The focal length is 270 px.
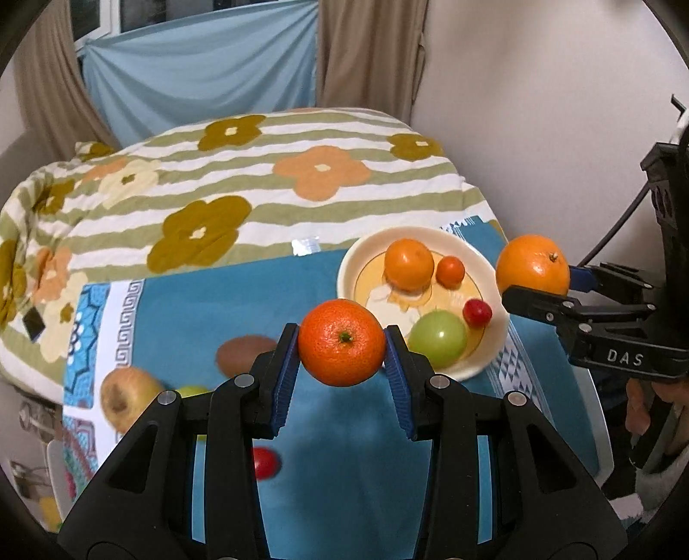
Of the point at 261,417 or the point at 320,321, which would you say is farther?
the point at 320,321

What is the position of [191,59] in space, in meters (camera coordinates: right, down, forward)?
(-0.759, -1.023, 0.862)

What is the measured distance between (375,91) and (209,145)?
36.45 inches

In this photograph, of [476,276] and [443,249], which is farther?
[443,249]

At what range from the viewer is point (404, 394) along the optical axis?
7.8 centimetres

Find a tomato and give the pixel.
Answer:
(477, 312)

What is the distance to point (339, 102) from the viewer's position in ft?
3.942

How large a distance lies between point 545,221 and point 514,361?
669 mm

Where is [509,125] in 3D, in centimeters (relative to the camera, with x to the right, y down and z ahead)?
(58.7, -48.8, 70.6)

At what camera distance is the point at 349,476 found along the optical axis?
178mm

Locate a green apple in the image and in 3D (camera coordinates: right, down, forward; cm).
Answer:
[437, 338], at (8.3, 6.6, 21.5)

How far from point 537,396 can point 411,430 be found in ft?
0.935

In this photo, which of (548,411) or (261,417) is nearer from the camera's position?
(261,417)

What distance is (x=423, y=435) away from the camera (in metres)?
0.065

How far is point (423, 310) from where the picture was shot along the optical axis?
28.7cm

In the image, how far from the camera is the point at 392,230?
32.3cm

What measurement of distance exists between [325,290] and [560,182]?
0.792 m

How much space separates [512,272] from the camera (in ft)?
0.479

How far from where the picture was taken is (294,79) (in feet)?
3.819
